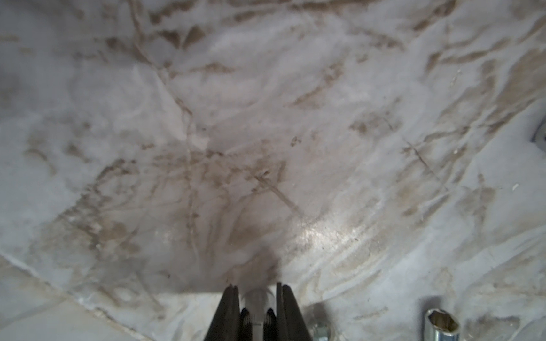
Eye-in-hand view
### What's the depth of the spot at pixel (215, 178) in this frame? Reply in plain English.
Maybe 8.5 cm.

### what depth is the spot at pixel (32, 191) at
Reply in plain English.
Close to 7.6 cm.

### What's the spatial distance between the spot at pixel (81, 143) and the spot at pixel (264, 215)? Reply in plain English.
That's roughly 7.4 cm.

